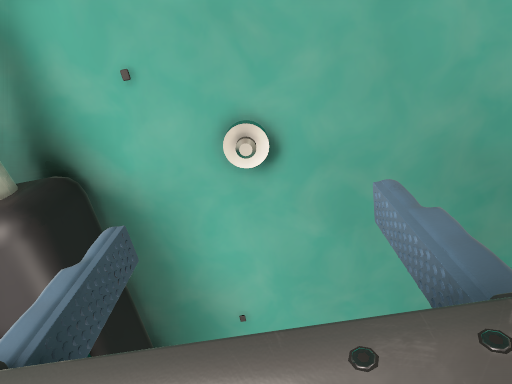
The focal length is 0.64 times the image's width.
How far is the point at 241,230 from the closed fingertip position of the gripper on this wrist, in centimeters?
15.5

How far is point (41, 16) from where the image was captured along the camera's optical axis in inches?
9.29

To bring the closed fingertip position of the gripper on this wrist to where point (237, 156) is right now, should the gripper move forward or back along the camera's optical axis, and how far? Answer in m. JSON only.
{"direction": "forward", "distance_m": 0.113}

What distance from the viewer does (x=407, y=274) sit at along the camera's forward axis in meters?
0.33

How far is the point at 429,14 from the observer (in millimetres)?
236

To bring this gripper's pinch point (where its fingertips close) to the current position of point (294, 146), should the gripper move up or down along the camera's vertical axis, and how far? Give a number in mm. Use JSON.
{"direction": "up", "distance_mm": 51}

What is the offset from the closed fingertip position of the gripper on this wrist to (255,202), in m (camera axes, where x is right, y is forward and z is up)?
(0.002, 0.142, 0.005)

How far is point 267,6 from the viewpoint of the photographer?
234mm

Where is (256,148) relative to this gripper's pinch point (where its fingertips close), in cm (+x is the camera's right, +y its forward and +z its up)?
(0.3, 11.0, 4.8)

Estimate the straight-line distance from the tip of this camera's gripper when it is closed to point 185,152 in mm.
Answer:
143

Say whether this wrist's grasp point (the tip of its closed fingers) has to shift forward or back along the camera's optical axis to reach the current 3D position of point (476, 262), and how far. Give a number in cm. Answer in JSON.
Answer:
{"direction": "back", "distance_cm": 6.5}

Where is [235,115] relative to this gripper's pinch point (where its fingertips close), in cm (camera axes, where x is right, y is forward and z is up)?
(-1.3, 11.2, 7.4)

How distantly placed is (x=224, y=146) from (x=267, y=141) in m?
0.03

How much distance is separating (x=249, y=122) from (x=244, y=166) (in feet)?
0.11

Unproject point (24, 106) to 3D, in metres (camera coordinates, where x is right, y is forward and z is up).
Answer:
(-0.180, 0.261, 0.067)

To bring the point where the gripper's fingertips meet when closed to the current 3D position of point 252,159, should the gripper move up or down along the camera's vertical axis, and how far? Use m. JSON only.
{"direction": "up", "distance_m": 0.040}

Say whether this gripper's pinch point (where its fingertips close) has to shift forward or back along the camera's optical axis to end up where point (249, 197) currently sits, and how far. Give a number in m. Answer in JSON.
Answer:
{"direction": "forward", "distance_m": 0.140}

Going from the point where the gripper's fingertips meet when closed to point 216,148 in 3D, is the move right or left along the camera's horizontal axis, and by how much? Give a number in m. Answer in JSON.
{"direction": "left", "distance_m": 0.029}

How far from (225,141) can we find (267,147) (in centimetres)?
3.3

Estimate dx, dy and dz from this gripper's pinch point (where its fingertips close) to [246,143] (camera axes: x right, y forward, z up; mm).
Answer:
(-4, 99, 50)
